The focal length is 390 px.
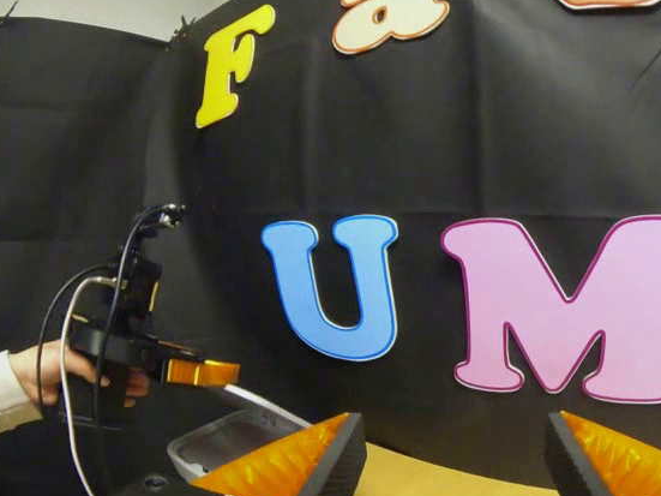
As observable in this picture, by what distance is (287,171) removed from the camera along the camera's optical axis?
66.6cm

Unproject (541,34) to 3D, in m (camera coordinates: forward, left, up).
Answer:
(0.348, -0.230, 0.304)

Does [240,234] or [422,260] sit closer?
[422,260]

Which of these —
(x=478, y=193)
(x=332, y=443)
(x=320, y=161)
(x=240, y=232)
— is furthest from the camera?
(x=240, y=232)

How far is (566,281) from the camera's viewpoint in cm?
38.4

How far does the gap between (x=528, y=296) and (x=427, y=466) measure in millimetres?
493

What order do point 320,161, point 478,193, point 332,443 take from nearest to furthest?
1. point 332,443
2. point 478,193
3. point 320,161

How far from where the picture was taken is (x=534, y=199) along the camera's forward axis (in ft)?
1.295

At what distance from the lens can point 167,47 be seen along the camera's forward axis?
823 mm

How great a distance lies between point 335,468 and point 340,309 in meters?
0.547

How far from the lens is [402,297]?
0.557 metres

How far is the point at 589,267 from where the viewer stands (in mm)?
360

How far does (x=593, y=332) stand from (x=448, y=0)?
0.552 metres

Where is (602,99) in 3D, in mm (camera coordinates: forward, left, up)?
(316, -285, 196)

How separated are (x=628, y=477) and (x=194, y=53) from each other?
3.393 feet

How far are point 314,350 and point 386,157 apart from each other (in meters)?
0.422

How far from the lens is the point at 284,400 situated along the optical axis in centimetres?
79.4

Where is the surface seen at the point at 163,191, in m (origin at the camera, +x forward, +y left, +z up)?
(0.813, 0.390, 0.139)

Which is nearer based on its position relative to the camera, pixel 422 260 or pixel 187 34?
pixel 422 260

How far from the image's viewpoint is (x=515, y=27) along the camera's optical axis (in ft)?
1.207

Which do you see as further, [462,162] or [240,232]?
[240,232]

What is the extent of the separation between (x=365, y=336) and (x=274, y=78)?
553 millimetres

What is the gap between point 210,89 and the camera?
30.35 inches
